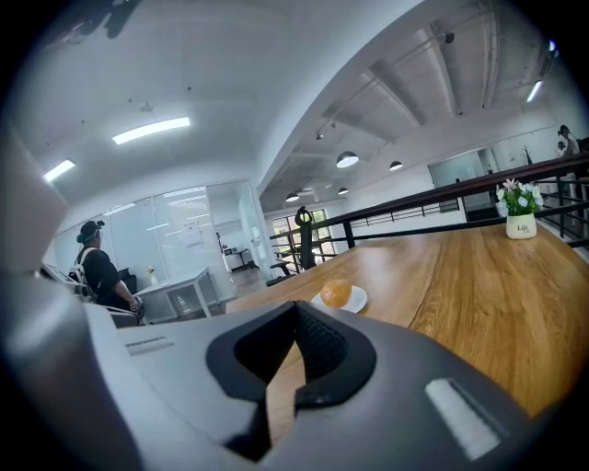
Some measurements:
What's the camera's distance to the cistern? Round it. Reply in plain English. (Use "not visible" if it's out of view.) not visible
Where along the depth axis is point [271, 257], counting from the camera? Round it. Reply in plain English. It's 3.0 metres away.
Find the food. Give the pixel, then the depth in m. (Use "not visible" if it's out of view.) [336, 292], 0.3 metres
